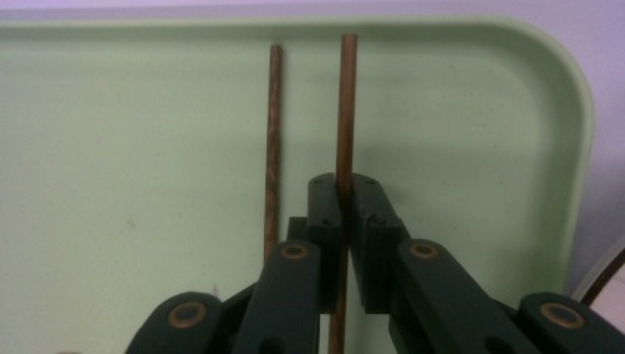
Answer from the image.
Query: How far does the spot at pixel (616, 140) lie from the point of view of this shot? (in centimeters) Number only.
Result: 10.8
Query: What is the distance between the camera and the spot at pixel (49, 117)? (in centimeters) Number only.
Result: 16.1
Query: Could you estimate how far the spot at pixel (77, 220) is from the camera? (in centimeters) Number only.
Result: 16.7
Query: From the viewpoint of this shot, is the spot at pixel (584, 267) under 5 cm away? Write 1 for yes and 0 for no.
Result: 0
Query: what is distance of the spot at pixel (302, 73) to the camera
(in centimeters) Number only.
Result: 12.9
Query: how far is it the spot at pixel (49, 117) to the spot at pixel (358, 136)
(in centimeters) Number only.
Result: 15.6
